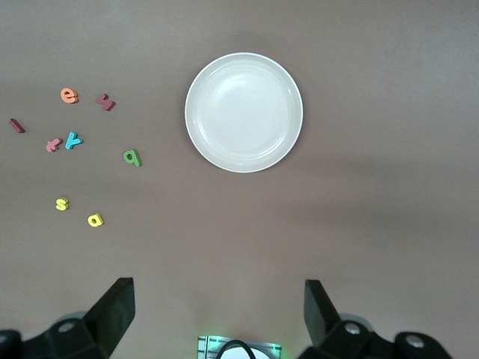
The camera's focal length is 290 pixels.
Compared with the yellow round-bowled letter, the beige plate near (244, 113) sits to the right in the photo.
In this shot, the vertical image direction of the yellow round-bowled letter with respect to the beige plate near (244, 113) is down.
